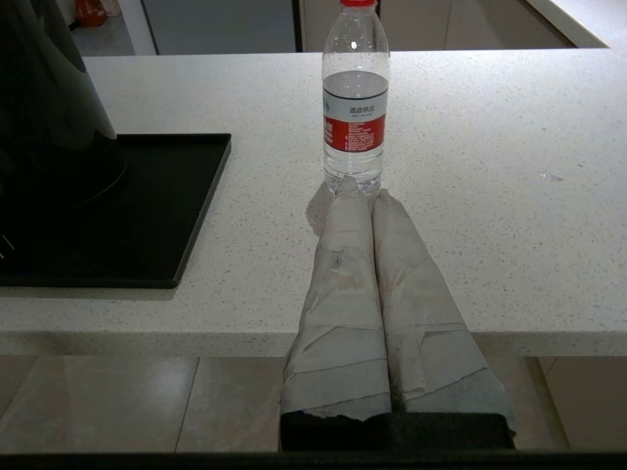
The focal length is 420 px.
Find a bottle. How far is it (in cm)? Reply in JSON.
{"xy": [355, 52], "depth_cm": 36.7}
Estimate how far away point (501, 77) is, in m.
0.676
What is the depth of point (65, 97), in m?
0.391
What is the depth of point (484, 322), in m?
0.352
